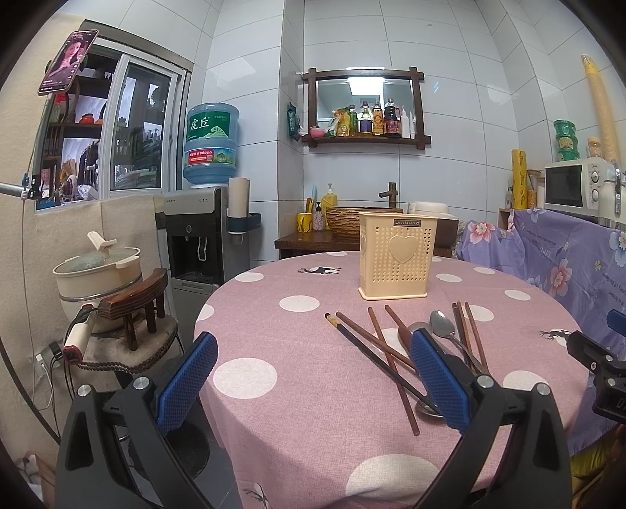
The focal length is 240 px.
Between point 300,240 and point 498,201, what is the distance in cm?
127.0

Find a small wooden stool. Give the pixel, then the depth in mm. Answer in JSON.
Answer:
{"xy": [137, 305], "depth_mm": 387}

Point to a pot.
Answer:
(98, 274)

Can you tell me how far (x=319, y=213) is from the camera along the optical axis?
1325mm

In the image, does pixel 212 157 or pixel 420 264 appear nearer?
pixel 420 264

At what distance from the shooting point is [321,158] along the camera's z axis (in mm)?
1382

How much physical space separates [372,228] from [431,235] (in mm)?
117

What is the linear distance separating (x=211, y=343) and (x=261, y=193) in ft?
3.61

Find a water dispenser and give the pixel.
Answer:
[203, 235]

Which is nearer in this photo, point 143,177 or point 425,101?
point 143,177

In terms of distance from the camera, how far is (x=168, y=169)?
3.237 feet

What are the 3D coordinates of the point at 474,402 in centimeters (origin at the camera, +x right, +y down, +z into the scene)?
(5.2, 4.5, 5.5)

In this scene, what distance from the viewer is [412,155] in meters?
1.24

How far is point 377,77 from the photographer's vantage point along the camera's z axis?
1.15 m

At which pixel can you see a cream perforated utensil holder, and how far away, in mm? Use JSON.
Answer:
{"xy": [396, 256], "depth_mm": 405}

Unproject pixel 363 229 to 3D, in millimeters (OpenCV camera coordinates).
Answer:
(88, -60, 418)

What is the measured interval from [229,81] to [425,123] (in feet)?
3.84

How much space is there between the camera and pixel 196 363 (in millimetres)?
83

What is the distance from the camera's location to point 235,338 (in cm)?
30.3

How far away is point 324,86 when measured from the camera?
1261 millimetres

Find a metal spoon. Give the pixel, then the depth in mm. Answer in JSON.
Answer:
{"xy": [444, 331], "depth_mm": 292}
